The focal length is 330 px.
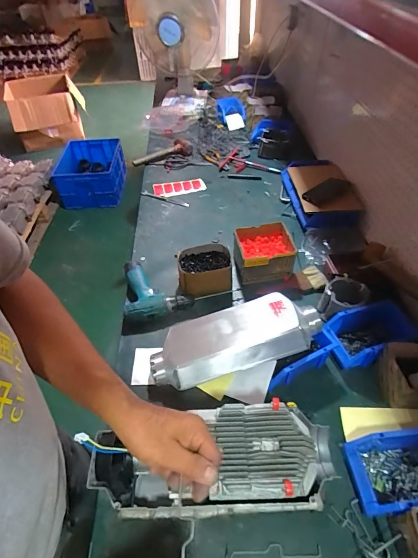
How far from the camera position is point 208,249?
0.948m

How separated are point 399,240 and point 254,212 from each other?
502 millimetres

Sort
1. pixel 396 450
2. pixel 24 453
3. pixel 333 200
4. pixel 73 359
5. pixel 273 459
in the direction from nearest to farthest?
pixel 24 453 → pixel 73 359 → pixel 273 459 → pixel 396 450 → pixel 333 200

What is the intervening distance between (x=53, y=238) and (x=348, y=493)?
218.3 cm

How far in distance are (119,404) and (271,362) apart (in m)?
0.400

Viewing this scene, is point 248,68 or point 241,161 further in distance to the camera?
point 248,68

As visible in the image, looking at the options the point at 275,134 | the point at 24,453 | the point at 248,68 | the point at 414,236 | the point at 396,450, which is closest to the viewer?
the point at 24,453

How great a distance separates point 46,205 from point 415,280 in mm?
2369

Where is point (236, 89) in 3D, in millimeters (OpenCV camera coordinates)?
(152, -1029, 1800)

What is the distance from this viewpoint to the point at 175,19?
4.821ft

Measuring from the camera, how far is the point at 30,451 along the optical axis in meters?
0.286

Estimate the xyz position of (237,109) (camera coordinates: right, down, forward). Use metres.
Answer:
(0.153, -0.900, 1.766)

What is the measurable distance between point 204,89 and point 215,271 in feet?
5.108

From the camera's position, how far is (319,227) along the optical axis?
3.449 feet

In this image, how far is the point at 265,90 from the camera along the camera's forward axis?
5.698 feet

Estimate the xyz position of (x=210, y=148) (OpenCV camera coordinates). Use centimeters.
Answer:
(0.5, -59.7, 151.8)

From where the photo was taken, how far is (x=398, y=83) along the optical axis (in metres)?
0.832

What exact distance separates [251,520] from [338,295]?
52.3cm

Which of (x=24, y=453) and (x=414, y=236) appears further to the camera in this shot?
(x=414, y=236)

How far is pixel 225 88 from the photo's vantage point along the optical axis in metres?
1.835

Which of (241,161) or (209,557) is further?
(241,161)

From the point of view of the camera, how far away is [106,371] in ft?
1.299

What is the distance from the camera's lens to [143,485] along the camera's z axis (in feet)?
1.831
